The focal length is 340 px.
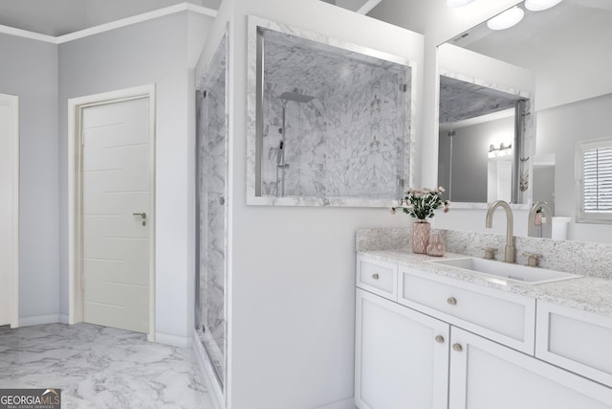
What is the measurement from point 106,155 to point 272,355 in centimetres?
246

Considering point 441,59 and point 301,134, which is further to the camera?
point 301,134

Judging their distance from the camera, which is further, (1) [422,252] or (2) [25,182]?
(2) [25,182]

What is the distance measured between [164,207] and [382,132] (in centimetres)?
189

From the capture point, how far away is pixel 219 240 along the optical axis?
95.7 inches

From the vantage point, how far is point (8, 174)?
122 inches

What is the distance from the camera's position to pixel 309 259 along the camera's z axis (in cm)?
185

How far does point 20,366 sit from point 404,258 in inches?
106

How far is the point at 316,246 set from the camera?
1.87 m

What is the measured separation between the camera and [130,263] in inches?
120

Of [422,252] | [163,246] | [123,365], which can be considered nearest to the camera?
[422,252]

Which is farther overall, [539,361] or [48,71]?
[48,71]

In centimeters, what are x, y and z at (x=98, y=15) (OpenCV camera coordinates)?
(-201, -182, 331)

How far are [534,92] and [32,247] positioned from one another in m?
4.06

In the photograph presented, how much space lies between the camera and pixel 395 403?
1.65 metres

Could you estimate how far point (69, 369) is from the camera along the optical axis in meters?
2.35

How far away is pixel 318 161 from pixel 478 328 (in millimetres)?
2669

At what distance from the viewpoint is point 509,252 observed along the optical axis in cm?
167

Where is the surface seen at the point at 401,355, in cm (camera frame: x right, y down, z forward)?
(45, 72, 163)

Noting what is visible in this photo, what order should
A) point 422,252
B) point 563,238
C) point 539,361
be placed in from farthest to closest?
point 422,252
point 563,238
point 539,361

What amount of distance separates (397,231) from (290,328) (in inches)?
34.2

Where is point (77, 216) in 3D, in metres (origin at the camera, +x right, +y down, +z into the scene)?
(-2.13, 0.12, 3.21)

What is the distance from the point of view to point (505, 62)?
1796 millimetres
